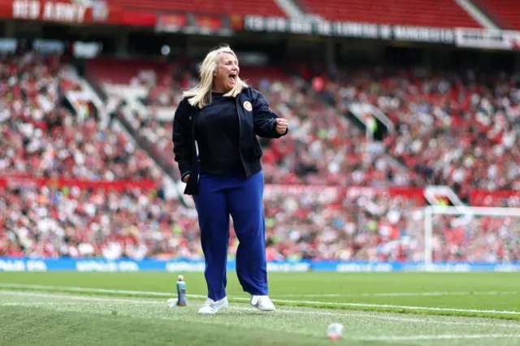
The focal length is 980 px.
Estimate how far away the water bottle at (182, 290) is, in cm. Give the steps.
Edges: (181, 274), (181, 306)
Actual span ~ 26.6 cm
Span in the image = 306 - 274 = 32 px
Distance from the camera = focal length * actual span / span in the image = 980 * 26.6 / 32 = 814.6 cm
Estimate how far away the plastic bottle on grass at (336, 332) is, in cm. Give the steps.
Edges: (335, 322), (335, 339)
Actual span ~ 8.7 cm
Span in the image = 339 - 322 = 17 px
Distance from the camera = focal length * actual span / span in the image = 980 * 8.7 / 17 = 501.5 cm
